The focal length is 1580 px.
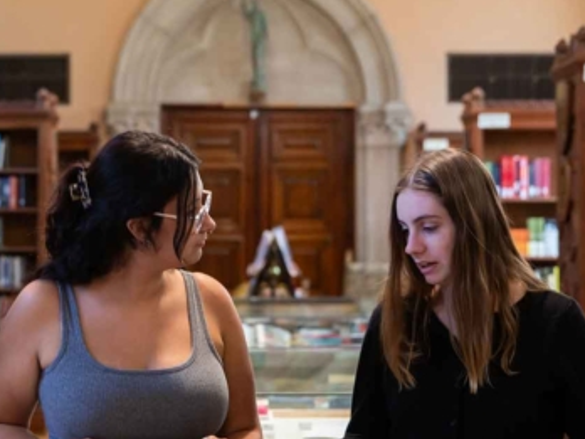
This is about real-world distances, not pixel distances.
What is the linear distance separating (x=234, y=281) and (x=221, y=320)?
12.9 metres

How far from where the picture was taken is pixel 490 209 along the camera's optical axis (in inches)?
95.4

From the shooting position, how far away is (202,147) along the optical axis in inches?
613

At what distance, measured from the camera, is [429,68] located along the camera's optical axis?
15.2m

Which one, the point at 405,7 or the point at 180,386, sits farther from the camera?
the point at 405,7

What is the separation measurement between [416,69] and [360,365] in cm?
1286

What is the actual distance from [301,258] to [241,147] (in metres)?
1.24

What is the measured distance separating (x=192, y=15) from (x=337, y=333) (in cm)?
891

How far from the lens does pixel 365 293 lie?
574 inches

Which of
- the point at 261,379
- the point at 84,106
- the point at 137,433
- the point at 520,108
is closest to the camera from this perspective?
the point at 137,433

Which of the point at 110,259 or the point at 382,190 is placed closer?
the point at 110,259

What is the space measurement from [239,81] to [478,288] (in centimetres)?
1326

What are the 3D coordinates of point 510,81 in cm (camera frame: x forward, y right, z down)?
(1519, 208, -132)

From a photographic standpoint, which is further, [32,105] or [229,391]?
[32,105]

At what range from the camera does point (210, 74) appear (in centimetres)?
1552

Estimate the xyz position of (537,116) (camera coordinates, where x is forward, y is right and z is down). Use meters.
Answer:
(10.40, 1.60, -0.67)

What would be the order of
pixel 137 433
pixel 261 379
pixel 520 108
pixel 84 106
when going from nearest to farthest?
pixel 137 433 < pixel 261 379 < pixel 520 108 < pixel 84 106

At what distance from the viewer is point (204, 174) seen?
15.3m

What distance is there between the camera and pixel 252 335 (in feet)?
21.0

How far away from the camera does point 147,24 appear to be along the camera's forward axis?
15.0m

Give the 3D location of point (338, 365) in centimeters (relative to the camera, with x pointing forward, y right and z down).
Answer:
(557, 16, 51)

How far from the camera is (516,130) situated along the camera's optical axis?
34.8ft

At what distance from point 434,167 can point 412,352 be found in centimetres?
28
